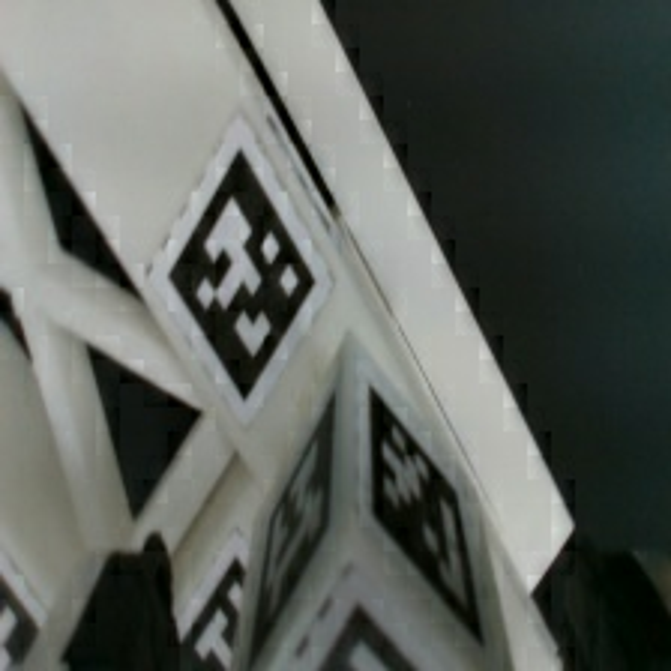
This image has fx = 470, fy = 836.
How far back is the point at (280, 253) relative to the point at (477, 540), as seen by the camera in centimetres? Leave out the unit.
Answer:
2.3
Can you tell if the point at (369, 274) is more than 30 cm away from the camera? (yes/no)
Answer:
No.
From this vantage point, how far off is the point at (85, 459) in centimetres? Leave out the unit.
Answer:
11.4
